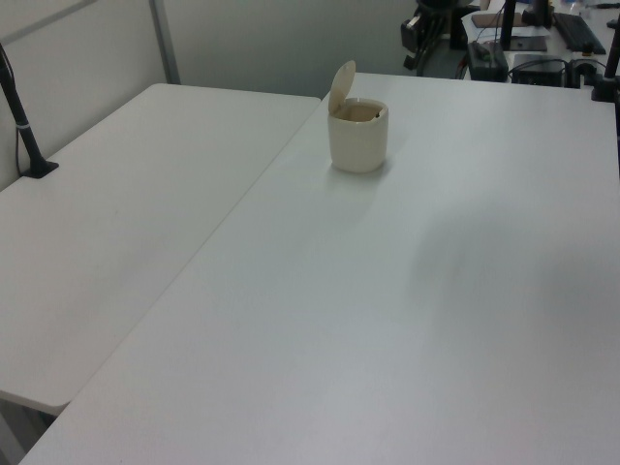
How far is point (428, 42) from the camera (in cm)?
108.0
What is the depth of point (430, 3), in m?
1.00
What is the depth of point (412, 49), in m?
1.05
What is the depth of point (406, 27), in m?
1.02
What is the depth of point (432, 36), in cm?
106.6
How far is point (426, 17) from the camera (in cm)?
102.0
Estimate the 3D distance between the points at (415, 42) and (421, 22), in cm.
3.5
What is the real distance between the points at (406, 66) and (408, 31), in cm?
9.2
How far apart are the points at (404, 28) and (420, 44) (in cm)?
5.7
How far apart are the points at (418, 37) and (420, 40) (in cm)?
0.8
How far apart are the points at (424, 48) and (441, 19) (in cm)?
6.1
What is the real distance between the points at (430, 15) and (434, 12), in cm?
1.0
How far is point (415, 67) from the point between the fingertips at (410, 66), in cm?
0.9
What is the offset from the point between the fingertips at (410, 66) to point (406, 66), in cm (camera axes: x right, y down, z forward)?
-1.0, 0.4, -1.4
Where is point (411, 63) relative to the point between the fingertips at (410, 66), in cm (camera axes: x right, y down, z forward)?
-0.2, 0.0, -2.1
